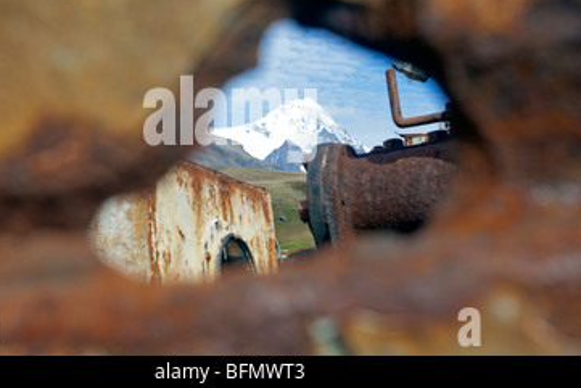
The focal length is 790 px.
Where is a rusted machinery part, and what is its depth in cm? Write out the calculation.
Pixel: (375, 189)
Edge pixels: (308, 203), (454, 171)
Apparent size = sqrt((454 - 308)^2 + (203 - 171)^2) = 149 px
Real size: about 91.7 cm
Depth = focal length * real size / apparent size = 790 * 91.7 / 149 = 486.2 cm
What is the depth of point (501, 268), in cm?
222.0
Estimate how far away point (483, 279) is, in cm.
221.5
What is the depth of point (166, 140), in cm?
236.3
